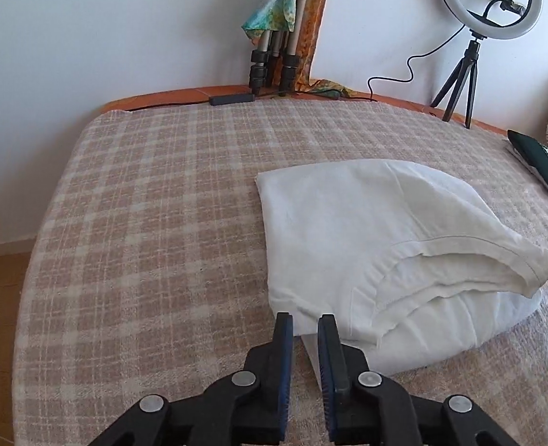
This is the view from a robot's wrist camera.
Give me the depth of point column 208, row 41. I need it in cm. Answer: 42.4
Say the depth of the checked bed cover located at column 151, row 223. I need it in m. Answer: 0.239
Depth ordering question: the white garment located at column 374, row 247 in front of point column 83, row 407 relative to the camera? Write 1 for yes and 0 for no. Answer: 0
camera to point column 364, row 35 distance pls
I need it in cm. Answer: 46.5
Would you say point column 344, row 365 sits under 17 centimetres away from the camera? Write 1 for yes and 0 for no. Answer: 1
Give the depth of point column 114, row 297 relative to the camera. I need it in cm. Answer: 18.7
